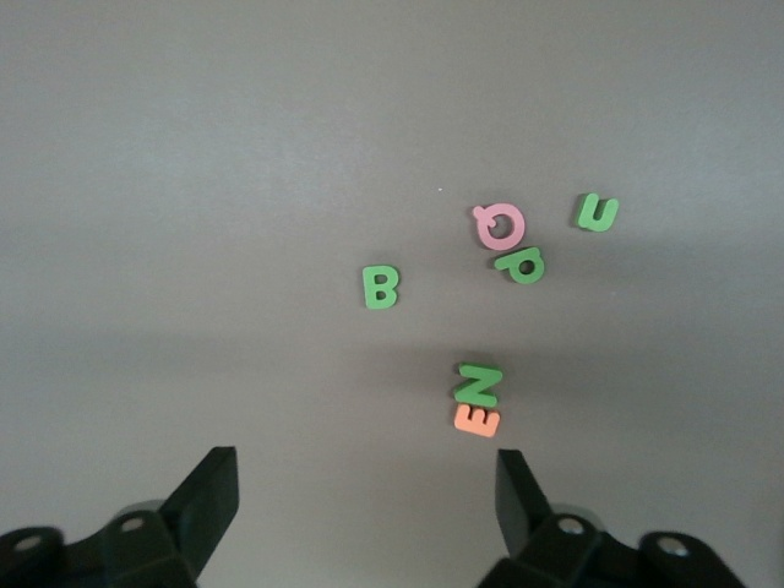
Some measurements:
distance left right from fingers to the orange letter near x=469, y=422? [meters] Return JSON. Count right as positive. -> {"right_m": 0.066}
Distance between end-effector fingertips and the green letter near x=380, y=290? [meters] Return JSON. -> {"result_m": 0.200}
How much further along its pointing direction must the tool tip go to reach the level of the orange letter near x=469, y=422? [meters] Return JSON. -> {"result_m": 0.194}
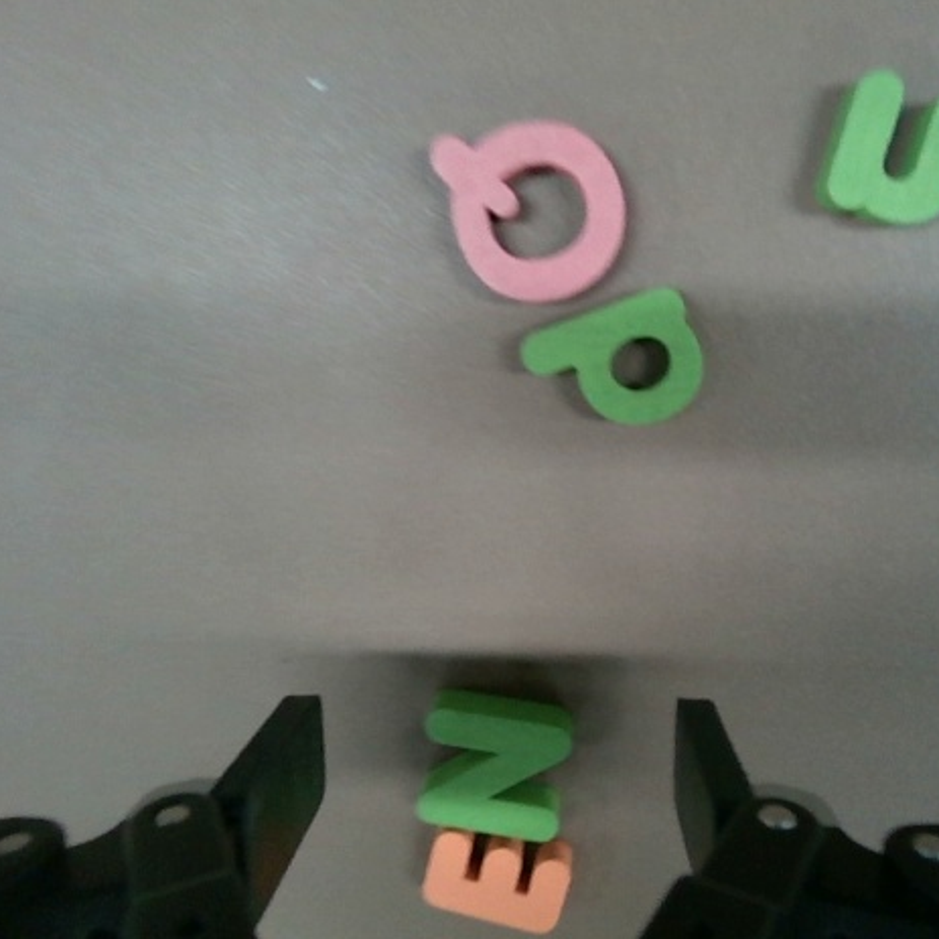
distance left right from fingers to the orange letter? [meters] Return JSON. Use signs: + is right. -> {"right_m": -0.002}
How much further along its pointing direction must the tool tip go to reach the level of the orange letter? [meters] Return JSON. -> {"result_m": 0.011}
